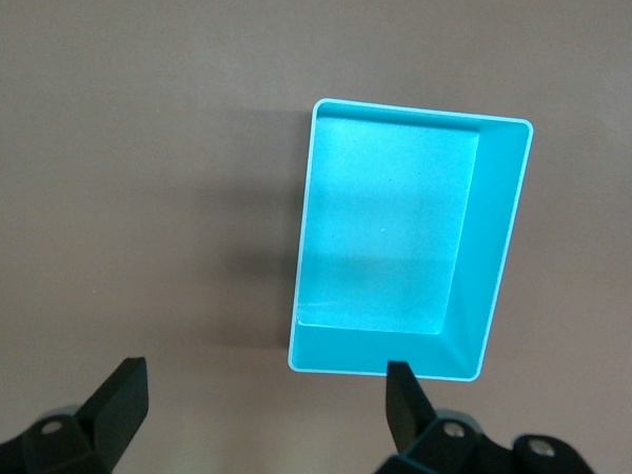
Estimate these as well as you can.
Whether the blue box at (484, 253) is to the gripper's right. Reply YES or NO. YES
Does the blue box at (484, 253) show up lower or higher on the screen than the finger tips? The blue box at (484, 253) is higher in the photo.
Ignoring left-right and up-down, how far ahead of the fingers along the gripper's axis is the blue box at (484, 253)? 34.1 cm along the approach axis.
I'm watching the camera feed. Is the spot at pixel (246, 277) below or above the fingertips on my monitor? The spot at pixel (246, 277) appears above the fingertips in the picture.
